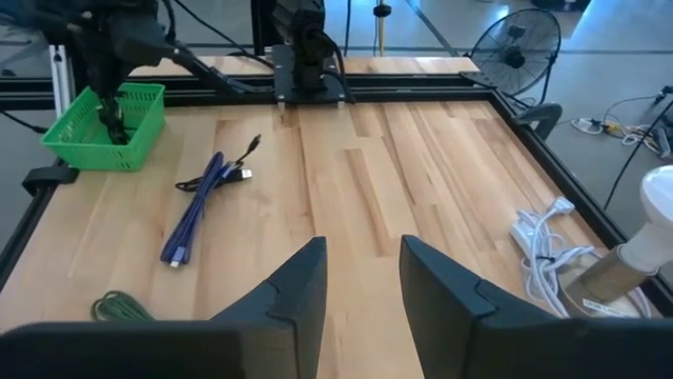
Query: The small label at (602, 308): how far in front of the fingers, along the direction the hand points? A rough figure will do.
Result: 21 cm.
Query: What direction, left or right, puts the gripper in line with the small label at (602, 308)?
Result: Right.
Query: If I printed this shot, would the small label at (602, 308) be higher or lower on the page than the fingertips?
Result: Lower.
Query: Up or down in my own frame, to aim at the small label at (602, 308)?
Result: Down.
